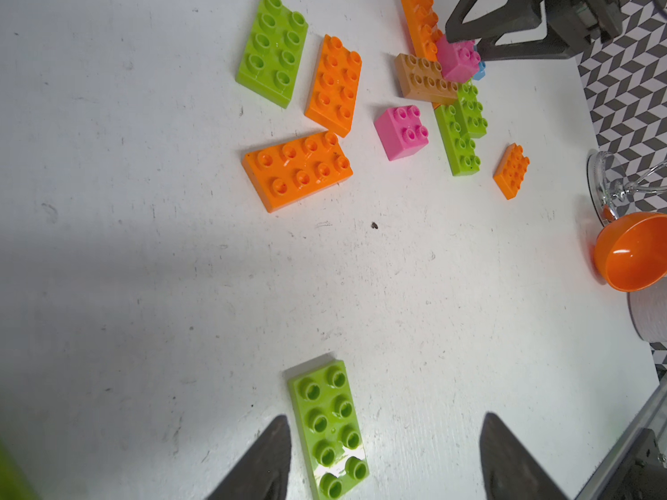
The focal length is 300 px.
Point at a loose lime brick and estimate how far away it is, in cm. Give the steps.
Position in the image: (329, 428)
Opposite edges: (301, 437), (358, 424)
Size in pixels = sqrt((358 - 301)^2 + (437 - 424)^2) = 58 px
True size: about 3.4 cm
Depth = focal length * true size / size in pixels = 300 * 3.4 / 58 = 17.6 cm
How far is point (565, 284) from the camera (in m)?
0.382
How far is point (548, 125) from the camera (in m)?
0.449
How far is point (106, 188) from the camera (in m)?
0.138
